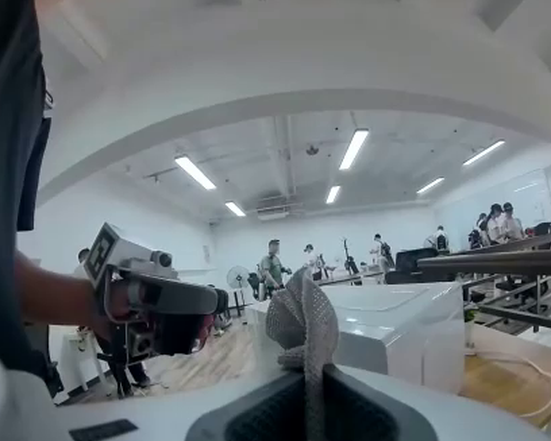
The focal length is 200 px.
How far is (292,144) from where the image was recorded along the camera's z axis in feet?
12.862

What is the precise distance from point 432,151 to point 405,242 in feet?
8.553

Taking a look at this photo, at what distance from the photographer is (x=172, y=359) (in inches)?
111.96

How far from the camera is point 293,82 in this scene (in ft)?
4.153

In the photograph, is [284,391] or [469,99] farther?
[469,99]

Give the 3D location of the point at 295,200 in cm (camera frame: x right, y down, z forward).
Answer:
(53.8, -57.9, 582.8)

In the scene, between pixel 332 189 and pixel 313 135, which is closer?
pixel 313 135

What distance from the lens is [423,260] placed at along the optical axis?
101.4 centimetres

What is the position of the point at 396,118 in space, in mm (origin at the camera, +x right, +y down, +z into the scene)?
(2033, -1948, 3168)

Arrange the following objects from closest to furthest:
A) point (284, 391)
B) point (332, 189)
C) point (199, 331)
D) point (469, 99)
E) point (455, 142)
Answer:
point (284, 391) → point (199, 331) → point (469, 99) → point (455, 142) → point (332, 189)

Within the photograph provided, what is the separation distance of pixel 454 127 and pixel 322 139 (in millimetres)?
2706

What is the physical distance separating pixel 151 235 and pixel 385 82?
453.2cm

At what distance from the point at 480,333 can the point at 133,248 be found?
3.103 ft

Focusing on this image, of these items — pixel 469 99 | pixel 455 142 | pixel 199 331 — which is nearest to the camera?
pixel 199 331

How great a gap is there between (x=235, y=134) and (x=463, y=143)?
4.742 m

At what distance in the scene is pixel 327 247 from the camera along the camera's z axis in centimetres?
550.2

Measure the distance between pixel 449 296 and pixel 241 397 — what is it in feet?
1.169

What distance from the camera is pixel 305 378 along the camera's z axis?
0.257ft

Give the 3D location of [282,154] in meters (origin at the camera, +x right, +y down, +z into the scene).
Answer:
(0.123, -1.335, 4.171)

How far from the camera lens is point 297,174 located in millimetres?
4953

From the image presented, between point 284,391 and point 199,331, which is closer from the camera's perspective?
point 284,391

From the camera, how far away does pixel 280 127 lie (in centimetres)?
347.6

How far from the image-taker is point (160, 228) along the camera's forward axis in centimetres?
438.0
